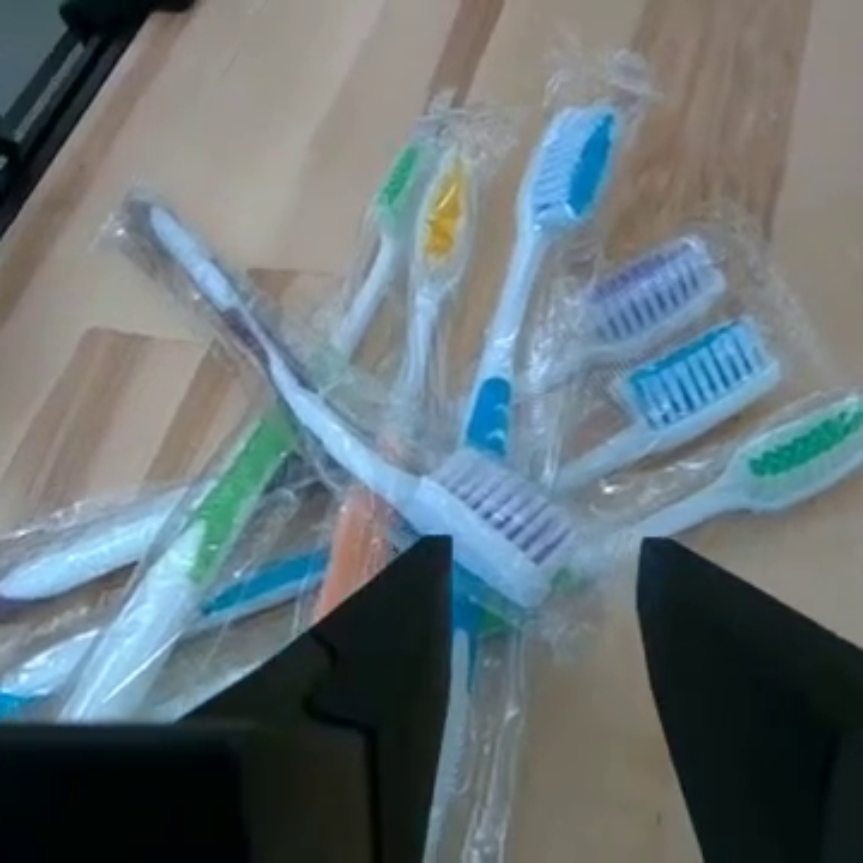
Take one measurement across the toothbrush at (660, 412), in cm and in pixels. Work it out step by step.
Actual size: about 1.7 cm
Edges: (638, 370), (677, 444)
Size in the image = sqrt((677 - 638)^2 + (444 - 370)^2) = 84 px
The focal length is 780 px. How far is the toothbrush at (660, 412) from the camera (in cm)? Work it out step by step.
Distance from the camera = focal length * actual size / size in the image = 780 * 1.7 / 84 = 15.8 cm
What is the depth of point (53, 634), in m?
0.17
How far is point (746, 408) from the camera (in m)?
0.16
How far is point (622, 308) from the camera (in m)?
0.16
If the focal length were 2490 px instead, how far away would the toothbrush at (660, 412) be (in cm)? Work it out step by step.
Distance from the camera = focal length * actual size / size in the image = 2490 * 1.7 / 84 = 50.4 cm
